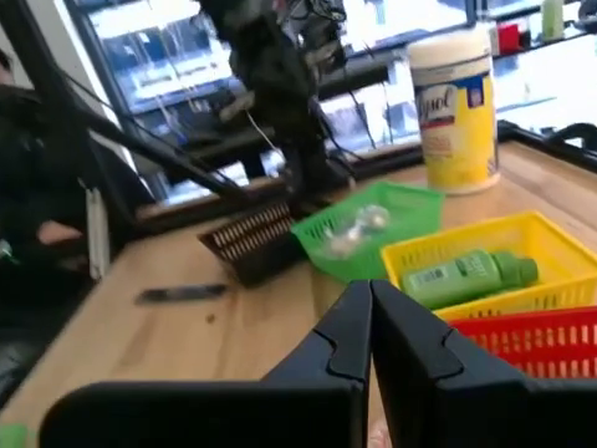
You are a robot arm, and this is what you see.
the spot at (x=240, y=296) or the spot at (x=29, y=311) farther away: The spot at (x=29, y=311).
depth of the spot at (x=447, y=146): 0.533 m.
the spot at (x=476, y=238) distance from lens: 0.359 m.
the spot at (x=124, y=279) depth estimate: 0.610 m.
